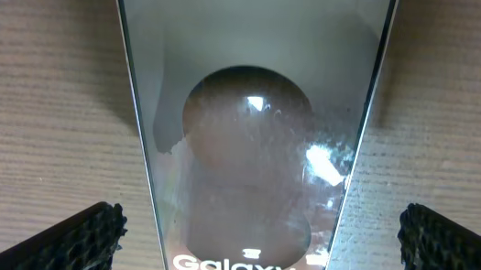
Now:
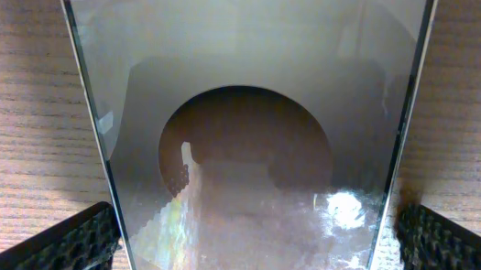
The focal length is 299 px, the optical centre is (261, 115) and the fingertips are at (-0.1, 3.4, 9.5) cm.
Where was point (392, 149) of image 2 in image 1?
[360, 117]
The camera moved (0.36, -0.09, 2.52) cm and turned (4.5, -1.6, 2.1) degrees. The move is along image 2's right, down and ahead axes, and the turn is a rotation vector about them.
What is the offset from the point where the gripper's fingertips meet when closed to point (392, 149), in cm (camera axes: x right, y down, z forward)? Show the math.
Same point in image 1: (360, 117)
Lens distortion: small
Without the rotation = (360, 117) rotated by (-4.5, 1.6, -2.1) degrees = (370, 137)
Disparity in x = 370 - 392 = -22 px
Pixels from centre = 370 - 261 = 109 px
Depth = (focal length * move right - pixels from centre * move ahead) / disparity = (299 * 0.36 - 109 * 2.52) / (-22) = (107.64 - 274.68) / (-22) = -167.04 / (-22) = 7.6 cm
Right of the camera = (x - centre x) * depth / focal length = (392 - 261) * 7.6 / 299 = 3.3 cm
Down from the camera = (y - centre y) * depth / focal length = (149 - 115) * 7.6 / 299 = 0.9 cm
Offset = (right, down, depth) - fingertips = (3.3, 0.9, 7.6) - (-0.1, 3.4, 9.5) = (3.4, -2.5, -1.9) cm
Between the fingers? no
